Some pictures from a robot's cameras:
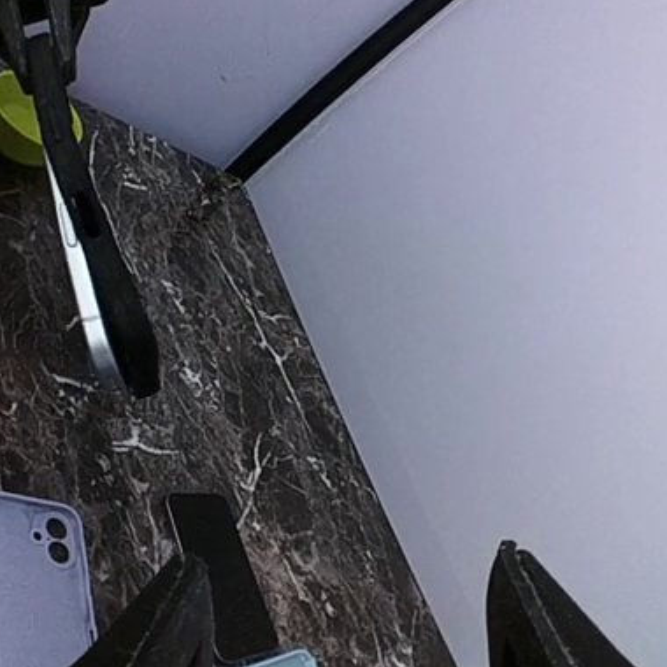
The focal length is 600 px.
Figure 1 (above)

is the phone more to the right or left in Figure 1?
left

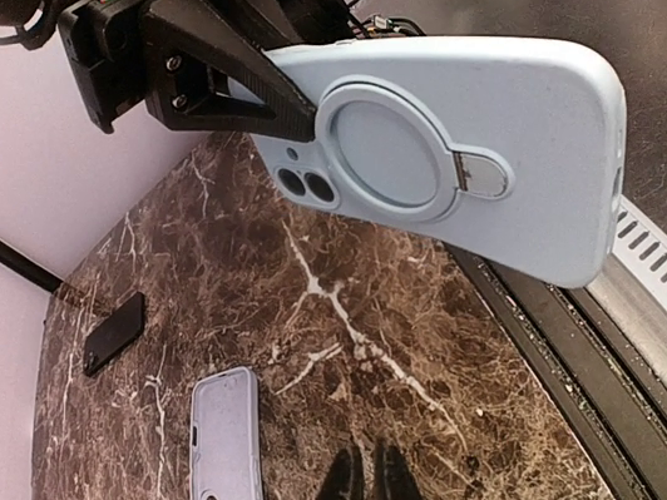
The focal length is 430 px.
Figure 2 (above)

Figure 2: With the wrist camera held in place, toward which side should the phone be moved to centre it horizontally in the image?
left

